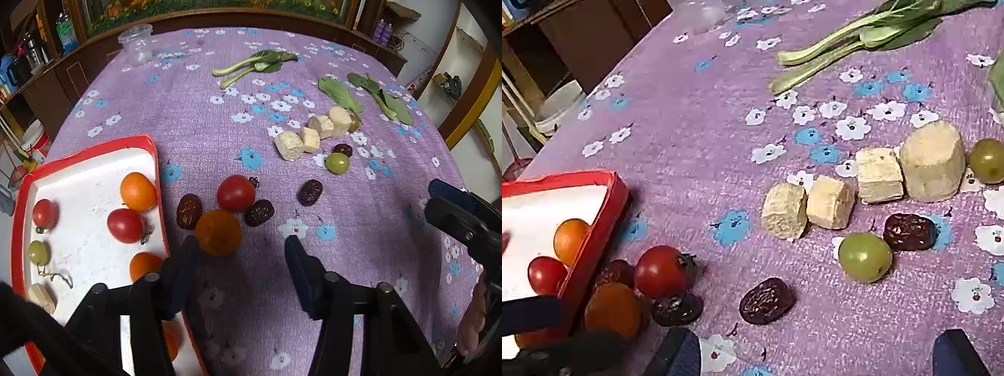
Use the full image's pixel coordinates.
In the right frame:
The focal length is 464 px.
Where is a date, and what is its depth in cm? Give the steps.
Location: (769, 299)
Edges: (742, 319), (791, 287)
Apparent size = sqrt((791 - 742)^2 + (319 - 287)^2) = 59 px
Real size: about 2.9 cm
Distance from the camera = focal length * real size / apparent size = 464 * 2.9 / 59 = 22.8 cm
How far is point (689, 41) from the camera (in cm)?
53.0
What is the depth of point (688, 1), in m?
0.496
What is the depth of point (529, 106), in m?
1.918
